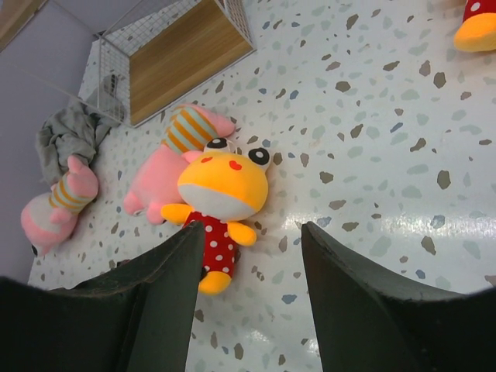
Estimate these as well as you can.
To center on the yellow toy near 222,186, the arm must translate left.
The along-axis distance from the fingertips to the yellow toy near 222,186 works out to 150 mm.
